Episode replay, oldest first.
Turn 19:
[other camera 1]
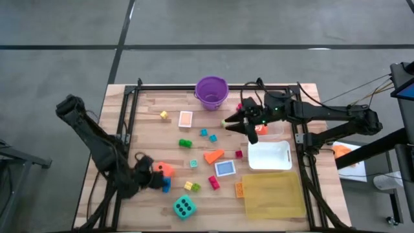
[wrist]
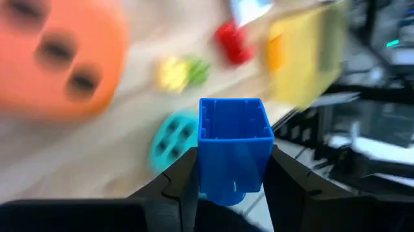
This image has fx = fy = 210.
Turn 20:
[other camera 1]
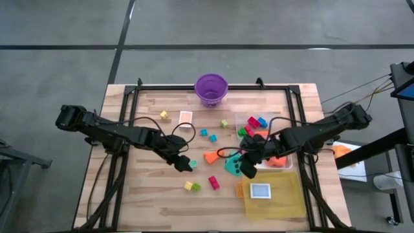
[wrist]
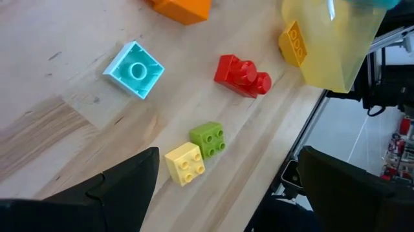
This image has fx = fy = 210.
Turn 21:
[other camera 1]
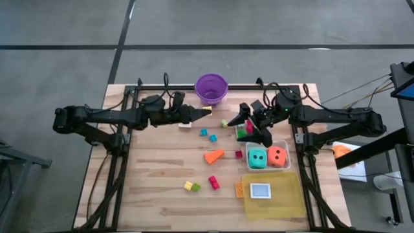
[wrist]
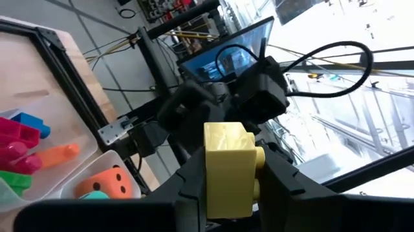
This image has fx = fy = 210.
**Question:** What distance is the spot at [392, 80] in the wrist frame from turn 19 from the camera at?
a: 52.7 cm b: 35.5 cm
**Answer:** a

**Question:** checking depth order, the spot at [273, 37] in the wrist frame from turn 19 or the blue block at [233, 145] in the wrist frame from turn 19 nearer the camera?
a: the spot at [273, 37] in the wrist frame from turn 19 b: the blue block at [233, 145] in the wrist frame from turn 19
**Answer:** b

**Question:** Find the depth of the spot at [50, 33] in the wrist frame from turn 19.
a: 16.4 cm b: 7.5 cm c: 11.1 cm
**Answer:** c

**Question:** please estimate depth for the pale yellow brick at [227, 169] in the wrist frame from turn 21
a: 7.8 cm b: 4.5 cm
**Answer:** a

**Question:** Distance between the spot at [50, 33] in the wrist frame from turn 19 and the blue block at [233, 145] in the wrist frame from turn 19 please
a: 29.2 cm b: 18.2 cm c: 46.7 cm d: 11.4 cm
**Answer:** d

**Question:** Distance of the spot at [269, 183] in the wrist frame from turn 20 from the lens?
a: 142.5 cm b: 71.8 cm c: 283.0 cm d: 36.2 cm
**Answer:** d

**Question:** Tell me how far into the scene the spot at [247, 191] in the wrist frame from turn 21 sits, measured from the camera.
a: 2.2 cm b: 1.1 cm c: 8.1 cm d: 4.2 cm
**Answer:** c

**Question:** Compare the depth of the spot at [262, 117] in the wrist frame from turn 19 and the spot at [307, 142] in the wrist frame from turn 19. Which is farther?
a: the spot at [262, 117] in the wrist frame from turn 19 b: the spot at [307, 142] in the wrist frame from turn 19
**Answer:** b

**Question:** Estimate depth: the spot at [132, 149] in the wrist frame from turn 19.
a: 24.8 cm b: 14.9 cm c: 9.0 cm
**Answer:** a

